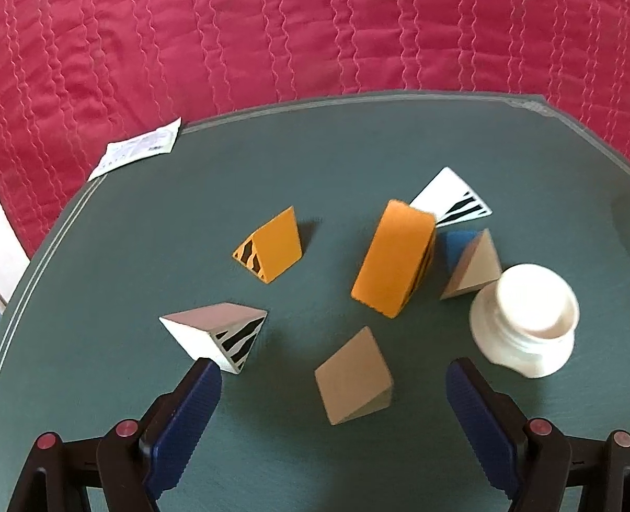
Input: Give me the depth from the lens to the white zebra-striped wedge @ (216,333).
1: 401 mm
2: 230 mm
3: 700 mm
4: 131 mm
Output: 4
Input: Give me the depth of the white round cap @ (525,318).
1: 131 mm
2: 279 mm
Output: 1
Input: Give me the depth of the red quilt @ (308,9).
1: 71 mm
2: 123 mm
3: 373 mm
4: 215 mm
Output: 3
